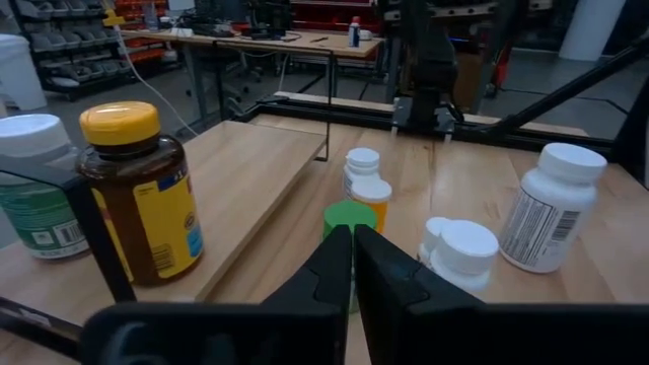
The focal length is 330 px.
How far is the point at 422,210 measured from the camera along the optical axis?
45.5 cm

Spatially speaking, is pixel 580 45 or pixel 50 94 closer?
pixel 50 94

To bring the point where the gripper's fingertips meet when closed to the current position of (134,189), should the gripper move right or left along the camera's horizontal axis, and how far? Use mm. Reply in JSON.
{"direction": "left", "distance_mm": 139}

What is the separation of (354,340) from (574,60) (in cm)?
609.6

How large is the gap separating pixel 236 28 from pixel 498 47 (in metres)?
2.220

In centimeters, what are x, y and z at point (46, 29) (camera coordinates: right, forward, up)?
(-269.6, 312.5, 149.8)

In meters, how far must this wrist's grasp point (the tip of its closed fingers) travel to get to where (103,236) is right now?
0.135

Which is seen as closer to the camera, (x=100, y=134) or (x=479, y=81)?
(x=100, y=134)

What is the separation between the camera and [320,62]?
390.6cm

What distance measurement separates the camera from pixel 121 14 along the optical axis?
2.215 metres

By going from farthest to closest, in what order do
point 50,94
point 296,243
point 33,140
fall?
point 50,94 > point 296,243 > point 33,140

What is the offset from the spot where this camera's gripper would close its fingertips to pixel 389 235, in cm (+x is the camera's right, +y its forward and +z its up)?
(6.8, 29.6, -4.3)

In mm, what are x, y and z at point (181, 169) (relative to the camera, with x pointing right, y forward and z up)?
(-108, 244, 12)

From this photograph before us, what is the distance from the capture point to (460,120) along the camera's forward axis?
68.3 centimetres

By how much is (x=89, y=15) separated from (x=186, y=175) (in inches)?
167.15

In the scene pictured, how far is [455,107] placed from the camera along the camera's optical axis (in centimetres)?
67.3

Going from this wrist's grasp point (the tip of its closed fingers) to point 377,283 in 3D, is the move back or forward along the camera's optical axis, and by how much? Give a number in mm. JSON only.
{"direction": "back", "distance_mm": 32}

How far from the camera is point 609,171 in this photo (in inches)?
22.50

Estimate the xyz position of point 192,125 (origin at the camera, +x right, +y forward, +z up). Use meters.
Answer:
(-1.092, 2.658, 0.491)

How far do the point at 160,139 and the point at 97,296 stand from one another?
0.440 feet

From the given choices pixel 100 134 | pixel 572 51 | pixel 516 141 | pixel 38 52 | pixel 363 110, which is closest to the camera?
pixel 100 134

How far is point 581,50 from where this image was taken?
417.6 cm

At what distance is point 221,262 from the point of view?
29.5 cm

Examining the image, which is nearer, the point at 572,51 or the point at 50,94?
the point at 50,94

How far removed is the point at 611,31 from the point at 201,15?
484.8cm

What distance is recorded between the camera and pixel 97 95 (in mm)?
3347

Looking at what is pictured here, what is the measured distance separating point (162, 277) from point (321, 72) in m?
3.983
